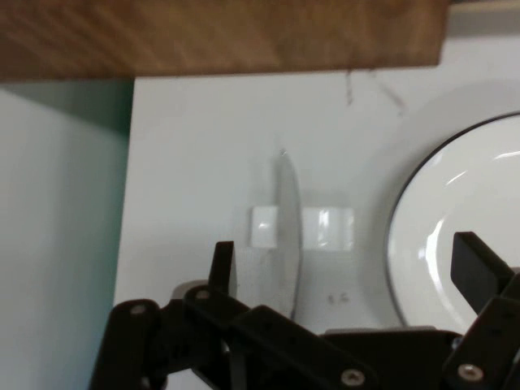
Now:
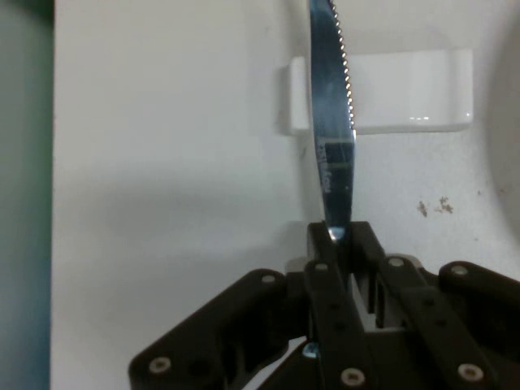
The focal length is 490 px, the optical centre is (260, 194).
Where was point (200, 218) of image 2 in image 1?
hidden
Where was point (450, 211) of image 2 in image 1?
[347, 301]
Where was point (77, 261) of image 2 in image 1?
hidden
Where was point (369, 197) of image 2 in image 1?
[300, 290]
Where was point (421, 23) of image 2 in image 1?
[333, 185]
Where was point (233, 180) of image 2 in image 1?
hidden
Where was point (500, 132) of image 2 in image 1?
[376, 254]
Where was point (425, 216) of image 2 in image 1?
[333, 304]
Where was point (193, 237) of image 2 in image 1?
hidden
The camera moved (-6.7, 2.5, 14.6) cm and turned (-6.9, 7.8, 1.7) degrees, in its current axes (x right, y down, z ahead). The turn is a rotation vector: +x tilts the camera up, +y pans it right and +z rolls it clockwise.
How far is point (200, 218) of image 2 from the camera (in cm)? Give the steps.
In image 1: hidden, so can't triangulate
Depth: about 23.5 cm
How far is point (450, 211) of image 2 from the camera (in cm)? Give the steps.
In image 1: (347, 301)
Lens distortion: small
Without the rotation = (347, 301) rotated by (6.9, -7.8, -1.7) degrees = (281, 238)
Shift in x = 281 - 450 = -169 px
Pixels from centre = 281 - 260 = 21 px
Depth = (focal length * move right - pixels from centre * move ahead) / shift = (490 * (-6.7) - 21 * 14.6) / (-169) = (-3283 - 306.6) / (-169) = -3589.6 / (-169) = 21.2 cm
